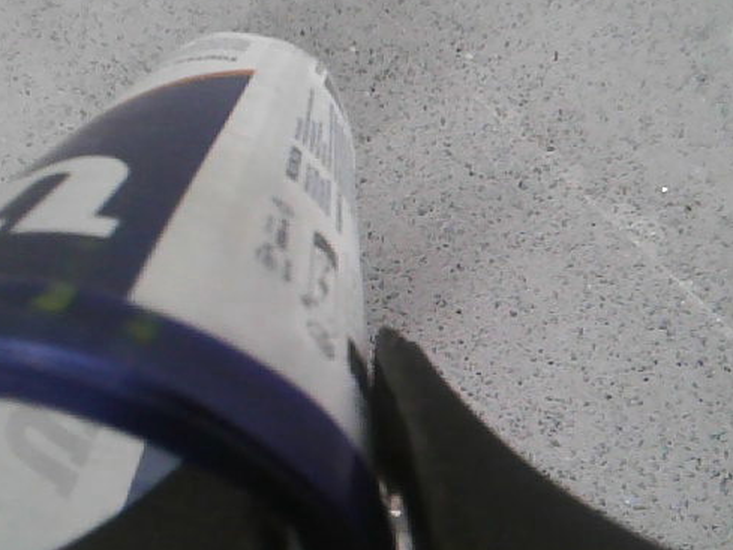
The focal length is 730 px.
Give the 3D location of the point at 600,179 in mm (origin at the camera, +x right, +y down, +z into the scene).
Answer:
(104, -43, 330)

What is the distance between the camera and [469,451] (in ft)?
0.27

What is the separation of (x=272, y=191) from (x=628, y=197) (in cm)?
25.5

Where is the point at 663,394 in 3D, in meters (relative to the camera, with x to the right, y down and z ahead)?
(0.125, 0.050, 0.322)

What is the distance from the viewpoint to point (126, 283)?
8.1 cm

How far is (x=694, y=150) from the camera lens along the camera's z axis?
33.8 centimetres

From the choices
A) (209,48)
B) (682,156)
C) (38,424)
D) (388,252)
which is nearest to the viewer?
(38,424)

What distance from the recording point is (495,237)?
320 mm

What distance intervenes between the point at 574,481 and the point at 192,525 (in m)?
0.27

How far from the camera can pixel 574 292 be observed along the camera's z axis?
1.057 ft

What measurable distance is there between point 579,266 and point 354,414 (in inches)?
9.82

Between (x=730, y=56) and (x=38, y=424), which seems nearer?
(x=38, y=424)

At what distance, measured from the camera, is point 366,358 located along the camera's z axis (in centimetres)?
11.1

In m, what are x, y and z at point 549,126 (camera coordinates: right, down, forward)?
(0.082, -0.067, 0.330)

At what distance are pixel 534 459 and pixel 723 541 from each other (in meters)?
0.09

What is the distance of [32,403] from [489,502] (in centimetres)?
4.6

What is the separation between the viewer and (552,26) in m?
0.34

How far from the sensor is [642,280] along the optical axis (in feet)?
1.07

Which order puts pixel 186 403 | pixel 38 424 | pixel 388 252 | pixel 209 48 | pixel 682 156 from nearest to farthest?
pixel 186 403 < pixel 38 424 < pixel 209 48 < pixel 388 252 < pixel 682 156

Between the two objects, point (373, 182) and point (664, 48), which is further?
point (664, 48)

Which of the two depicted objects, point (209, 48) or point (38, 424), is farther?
point (209, 48)

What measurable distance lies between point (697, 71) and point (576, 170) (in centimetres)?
7.9

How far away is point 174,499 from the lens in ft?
0.25
